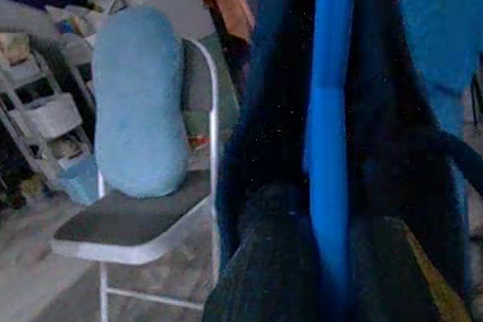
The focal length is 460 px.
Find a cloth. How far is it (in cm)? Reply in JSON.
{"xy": [142, 147], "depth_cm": 103.3}
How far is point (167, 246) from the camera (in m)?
0.935
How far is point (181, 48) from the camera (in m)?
1.026
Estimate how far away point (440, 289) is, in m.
0.067
